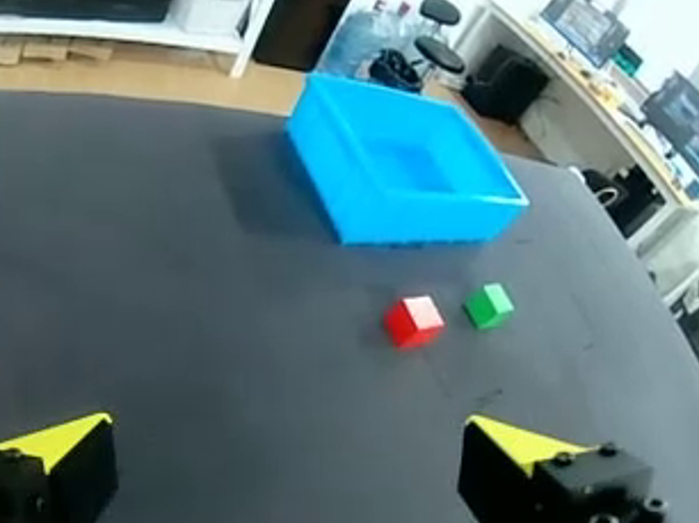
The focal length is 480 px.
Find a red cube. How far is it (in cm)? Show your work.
Position in the image: (414, 318)
Edges: (389, 333), (438, 309)
Size in the image = sqrt((438 - 389)^2 + (333 - 309)^2) = 55 px
True size ≈ 4.3 cm
Distance from the camera = focal length * true size / size in the image = 480 * 4.3 / 55 = 37.5 cm
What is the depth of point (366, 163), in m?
0.381
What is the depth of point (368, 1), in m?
2.214
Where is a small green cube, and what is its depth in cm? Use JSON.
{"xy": [489, 307], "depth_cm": 41.0}
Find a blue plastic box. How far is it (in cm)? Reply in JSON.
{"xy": [405, 170], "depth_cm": 53.7}
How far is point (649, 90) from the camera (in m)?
2.601
